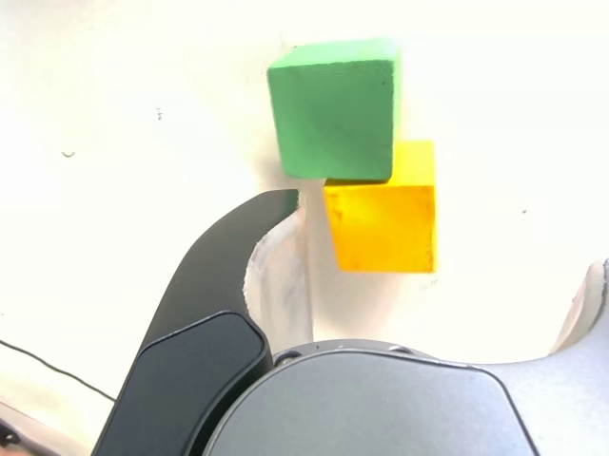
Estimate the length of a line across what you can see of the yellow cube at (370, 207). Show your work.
Physical span: about 4.0 cm
Endpoints: (326, 209), (435, 206)
Span in pixels = sqrt((435 - 326)^2 + (209 - 206)^2) = 109 px
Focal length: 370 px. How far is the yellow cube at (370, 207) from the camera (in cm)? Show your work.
Distance = focal length * physical span / span in pixels = 370 * 4.0 / 109 = 13.6 cm
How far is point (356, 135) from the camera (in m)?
0.12
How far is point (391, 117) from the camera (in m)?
0.12
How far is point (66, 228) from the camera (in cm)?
26.0
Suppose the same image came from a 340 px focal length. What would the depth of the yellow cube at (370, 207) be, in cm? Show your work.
Distance = focal length * physical span / span in pixels = 340 * 4.0 / 109 = 12.5 cm
